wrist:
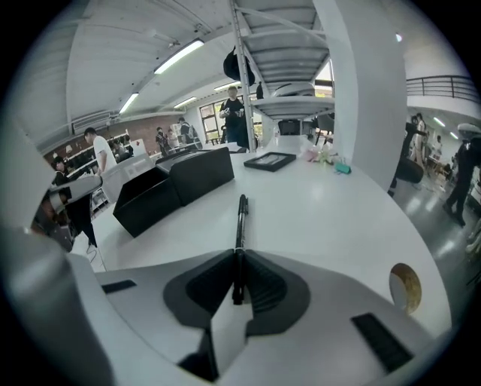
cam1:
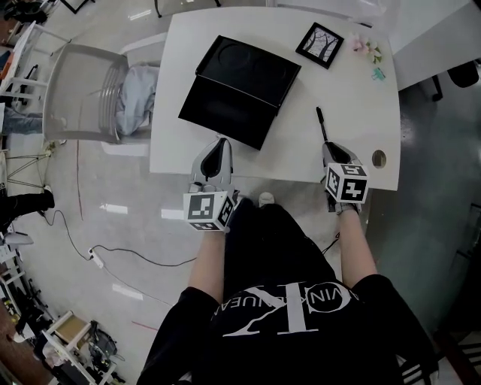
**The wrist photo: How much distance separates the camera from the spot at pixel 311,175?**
About 258 millimetres

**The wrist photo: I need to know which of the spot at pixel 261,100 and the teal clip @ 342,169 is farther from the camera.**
The spot at pixel 261,100

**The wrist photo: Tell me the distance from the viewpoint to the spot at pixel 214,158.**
About 237 millimetres

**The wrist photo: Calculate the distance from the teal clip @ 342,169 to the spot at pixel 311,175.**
About 101 millimetres

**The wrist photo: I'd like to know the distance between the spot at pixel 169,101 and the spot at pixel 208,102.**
About 1790 millimetres

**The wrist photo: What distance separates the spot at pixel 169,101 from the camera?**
About 3432 millimetres

